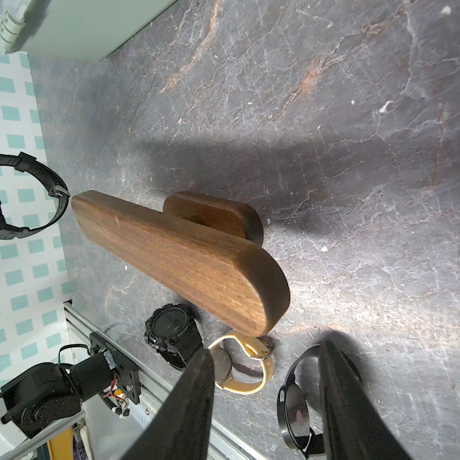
- If this photo were flipped top-to-bottom, would the beige watch near column 255, row 349 appear to the left or right of the black-strapped watch near column 171, row 331?
- Right
- In the camera image, which way should you not move to go from the beige watch near column 255, row 349 toward the black-strapped watch near column 171, row 331, right or left?
- Right
